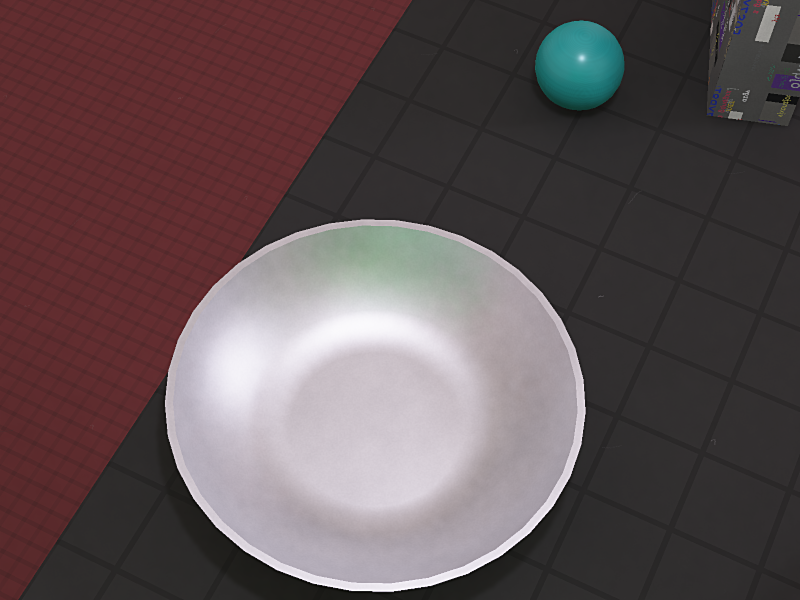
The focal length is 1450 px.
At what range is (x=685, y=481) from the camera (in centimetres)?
56.6

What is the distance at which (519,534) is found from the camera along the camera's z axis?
516 mm

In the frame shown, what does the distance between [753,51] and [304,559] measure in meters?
0.292

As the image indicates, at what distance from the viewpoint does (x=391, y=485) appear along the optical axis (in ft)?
1.830

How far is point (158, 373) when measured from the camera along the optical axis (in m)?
1.518

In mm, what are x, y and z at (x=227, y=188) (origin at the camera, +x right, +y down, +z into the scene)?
(-196, -127, 1646)

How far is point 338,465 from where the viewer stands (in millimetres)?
562

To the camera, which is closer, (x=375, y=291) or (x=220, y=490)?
(x=220, y=490)

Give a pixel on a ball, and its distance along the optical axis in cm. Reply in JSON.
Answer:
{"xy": [579, 65], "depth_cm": 63.1}

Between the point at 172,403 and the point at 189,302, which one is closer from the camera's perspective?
the point at 172,403

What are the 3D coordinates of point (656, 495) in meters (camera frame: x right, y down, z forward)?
(0.100, 0.076, 0.563)

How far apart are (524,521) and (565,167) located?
0.618ft

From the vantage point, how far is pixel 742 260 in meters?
0.622

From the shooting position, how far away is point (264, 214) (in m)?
1.628

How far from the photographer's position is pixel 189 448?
53.7 cm

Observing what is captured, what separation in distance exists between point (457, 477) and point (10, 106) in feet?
4.170

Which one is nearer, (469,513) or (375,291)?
(469,513)

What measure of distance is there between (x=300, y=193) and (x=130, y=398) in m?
0.911
